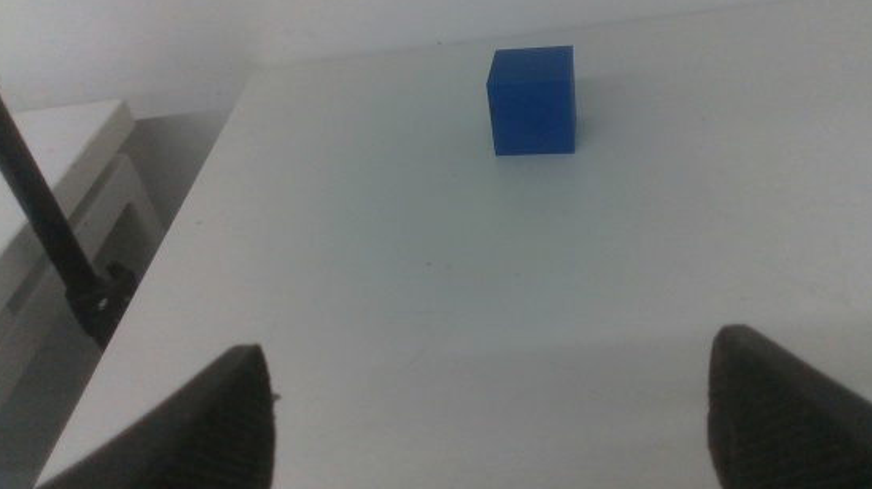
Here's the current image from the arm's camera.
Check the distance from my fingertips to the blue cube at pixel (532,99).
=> Roughly 304 millimeters.
